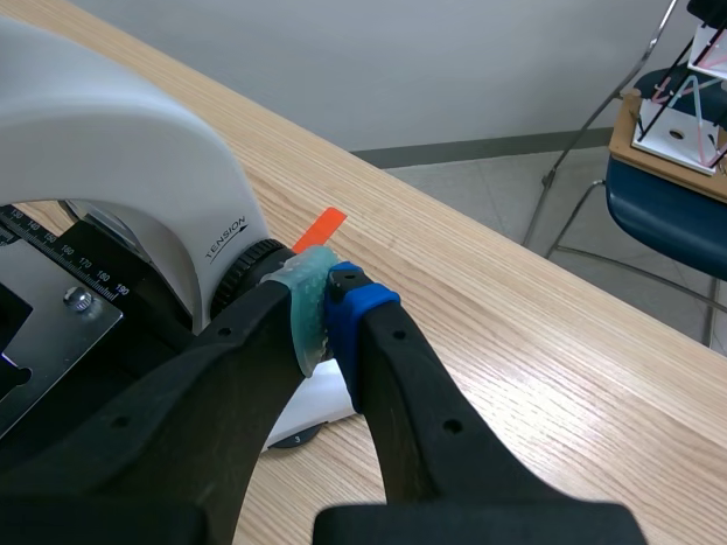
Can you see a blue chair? Yep
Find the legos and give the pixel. I can't tell, because I don't see any legos.
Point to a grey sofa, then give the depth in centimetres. The camera can't see the grey sofa from here.
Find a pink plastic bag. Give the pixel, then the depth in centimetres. No pink plastic bag in view, so I can't say.
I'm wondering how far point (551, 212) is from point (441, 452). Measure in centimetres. Point (441, 452) and point (551, 212) sit about 150.5 cm from each other.
